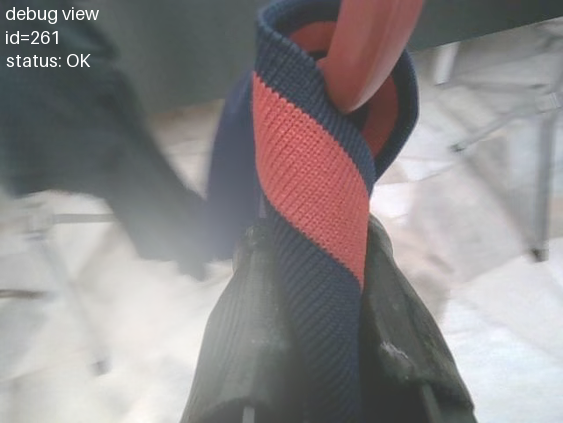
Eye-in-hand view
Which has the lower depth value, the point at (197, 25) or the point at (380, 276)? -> That's the point at (380, 276).
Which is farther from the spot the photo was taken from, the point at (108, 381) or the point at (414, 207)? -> The point at (414, 207), by depth.
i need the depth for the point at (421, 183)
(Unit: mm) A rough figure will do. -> It's roughly 1026 millimetres from the lens.
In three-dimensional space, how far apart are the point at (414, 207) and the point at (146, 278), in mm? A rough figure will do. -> About 734 millimetres.
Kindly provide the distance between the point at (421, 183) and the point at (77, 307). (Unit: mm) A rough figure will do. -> 927 millimetres
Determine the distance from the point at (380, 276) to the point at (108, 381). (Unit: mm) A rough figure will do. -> I get 899 millimetres.
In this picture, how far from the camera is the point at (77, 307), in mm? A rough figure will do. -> Close to 749 millimetres.
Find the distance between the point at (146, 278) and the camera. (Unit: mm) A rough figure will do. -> 894 millimetres from the camera.
